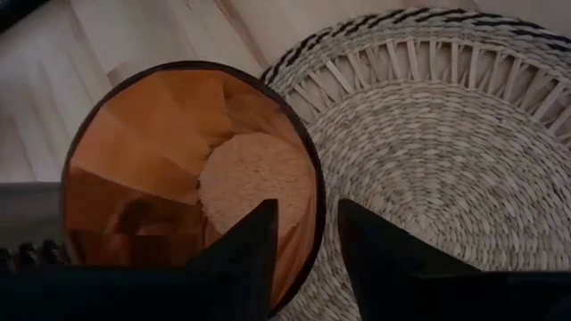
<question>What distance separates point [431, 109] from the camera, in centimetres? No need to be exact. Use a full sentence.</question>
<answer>Point [431, 109] sits 24 centimetres from the camera.</answer>
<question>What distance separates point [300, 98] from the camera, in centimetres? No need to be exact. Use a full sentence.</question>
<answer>Point [300, 98] sits 26 centimetres from the camera.</answer>
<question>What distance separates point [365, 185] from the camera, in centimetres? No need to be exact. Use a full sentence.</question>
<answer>Point [365, 185] sits 24 centimetres from the camera.</answer>
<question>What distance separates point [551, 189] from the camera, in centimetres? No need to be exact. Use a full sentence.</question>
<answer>Point [551, 189] sits 21 centimetres from the camera.</answer>
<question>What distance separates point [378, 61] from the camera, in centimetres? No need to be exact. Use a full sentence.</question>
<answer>Point [378, 61] sits 25 centimetres from the camera.</answer>
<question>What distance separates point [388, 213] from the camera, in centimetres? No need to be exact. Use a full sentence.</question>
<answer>Point [388, 213] sits 23 centimetres from the camera.</answer>
